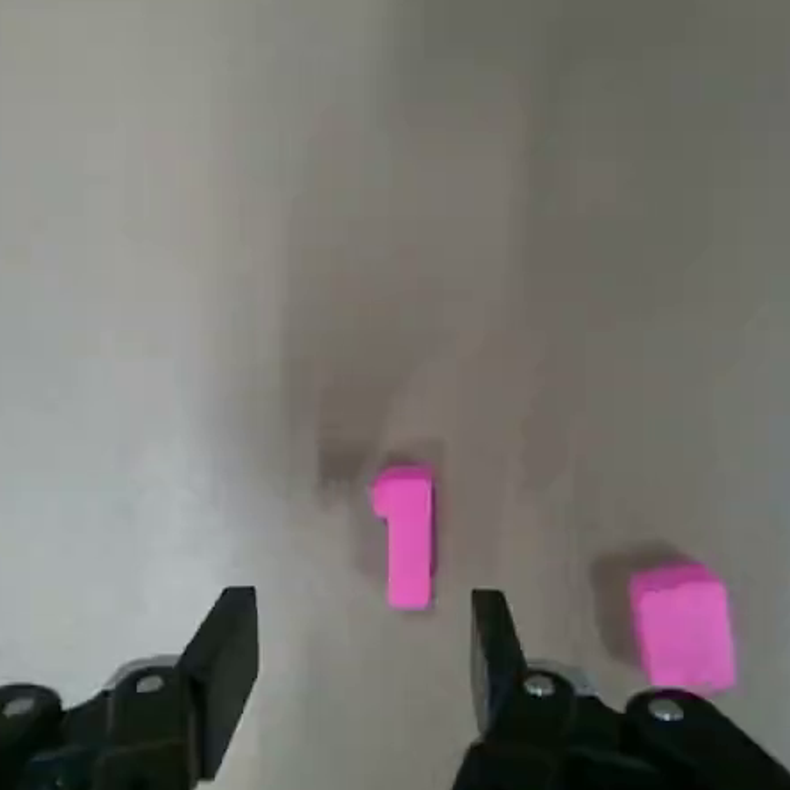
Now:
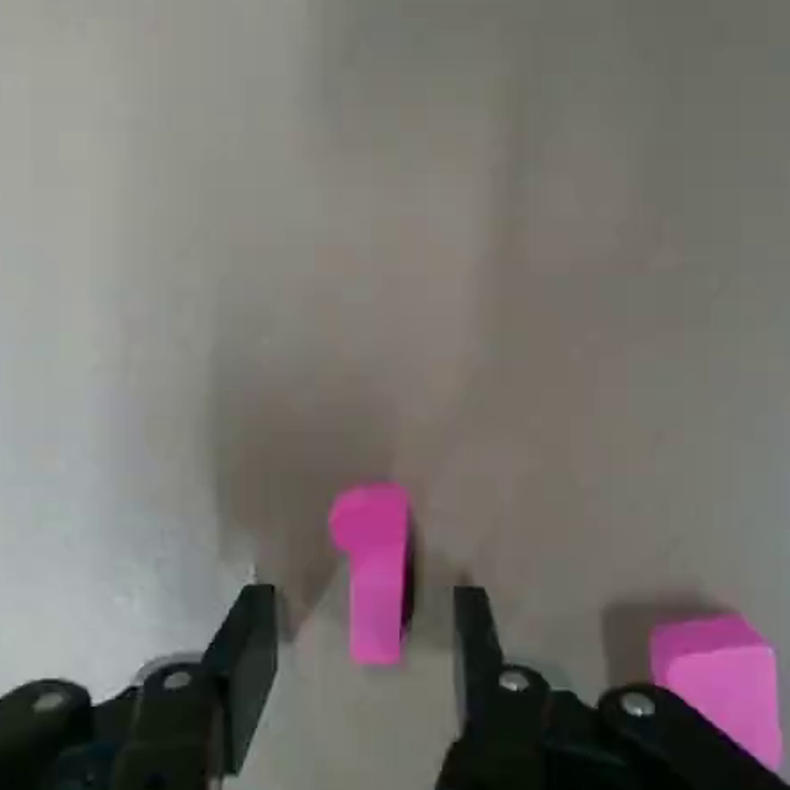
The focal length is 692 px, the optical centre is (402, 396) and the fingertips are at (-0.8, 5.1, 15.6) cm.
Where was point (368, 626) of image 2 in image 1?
[400, 578]
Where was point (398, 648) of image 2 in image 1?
[427, 595]
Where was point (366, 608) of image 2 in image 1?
[399, 565]
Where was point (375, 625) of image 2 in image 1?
[406, 578]
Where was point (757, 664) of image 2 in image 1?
[711, 600]
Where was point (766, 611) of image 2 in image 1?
[724, 561]
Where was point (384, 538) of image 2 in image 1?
[414, 509]
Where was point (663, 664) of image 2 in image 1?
[636, 602]
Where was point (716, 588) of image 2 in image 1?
[681, 542]
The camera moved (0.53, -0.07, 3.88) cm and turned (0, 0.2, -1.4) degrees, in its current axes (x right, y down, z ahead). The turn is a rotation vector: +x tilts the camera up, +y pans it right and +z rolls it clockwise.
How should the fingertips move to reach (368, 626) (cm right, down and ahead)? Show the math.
Match in image 1: (400, 578)
Lens distortion: small
With the camera's turn undone = (400, 578) rotated by (0, -0.2, 1.4) degrees = (393, 578)
Disparity in y = 578 − 626 = -48 px
Pixels from centre = 578 − 396 = 182 px
Depth = (focal length × move down − pixels from centre × move ahead) / disparity = (692 × (-0.07) − 182 × 3.88) / (-48) = (-48.44 − 706.16) / (-48) = -754.6 / (-48) = 15.7 cm
Right of the camera = (x − centre x) × depth / focal length = (368 − 402) × 15.7 / 692 = -0.8 cm
Down from the camera = (y − centre y) × depth / focal length = (626 − 396) × 15.7 / 692 = 5.2 cm
From the fingertips = (right, down, depth) − fingertips = (-0.8, 5.2, 15.7) − (-0.8, 5.1, 15.6) = (0.0, 0.1, 0.1) cm
Would closing now pinch that exact spot? yes
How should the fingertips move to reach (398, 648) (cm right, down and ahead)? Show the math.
Match in image 1: (427, 595)
Lens distortion: small
With the camera's turn undone = (427, 595) rotated by (0, -0.2, 1.4) degrees = (420, 596)
Disparity in y = 596 − 648 = -52 px
Pixels from centre = 596 − 396 = 200 px
Depth = (focal length × move down − pixels from centre × move ahead) / disparity = (692 × (-0.07) − 200 × 3.88) / (-52) = (-48.44 − 776) / (-52) = -824.44 / (-52) = 15.9 cm
Right of the camera = (x − centre x) × depth / focal length = (398 − 402) × 15.9 / 692 = -0.1 cm
Down from the camera = (y − centre y) × depth / focal length = (648 − 396) × 15.9 / 692 = 5.8 cm
From the fingertips = (right, down, depth) − fingertips = (-0.1, 5.8, 15.9) − (-0.8, 5.1, 15.6) = (0.7, 0.7, 0.3) cm
Would closing now pinch that exact spot? yes
